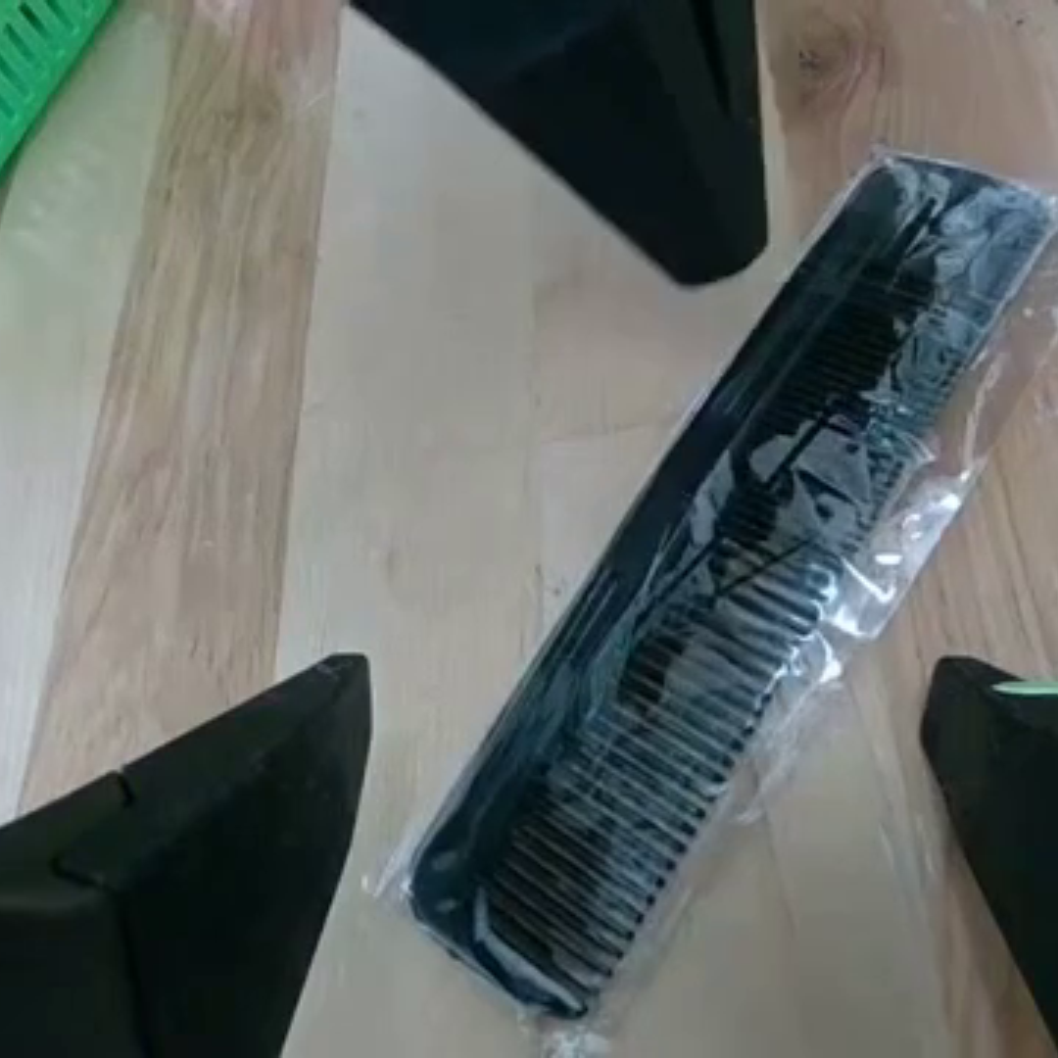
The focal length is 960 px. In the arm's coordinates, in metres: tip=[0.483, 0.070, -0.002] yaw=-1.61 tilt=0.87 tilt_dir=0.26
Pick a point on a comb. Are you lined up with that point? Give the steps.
Comb: at (756, 574)
Where the gripper would land if lowered vertically: (685, 725)
Gap right in the image ≈ 0.011 m
Gap up in the image ≈ 0.019 m
Image right, in the arm's axes = (cos(yaw), sin(yaw)) = (cos(-1.61), sin(-1.61)) = (-0.039, -0.999)
Image up, in the arm's axes = (-sin(yaw), cos(yaw)) = (0.999, -0.039)
Move = gap right × image right + gap up × image up = 0.011 × (-0.039, -0.999) + 0.019 × (0.999, -0.039) = (0.019, -0.012) m
Goal = tip + move = (0.483, 0.070) + (0.019, -0.012) = (0.502, 0.058) m
Length of the move = √(0.019² + (-0.012)²) = 0.022 m
Lined up (within 0.02 m)? 0.022 ≥ 0.02, so no
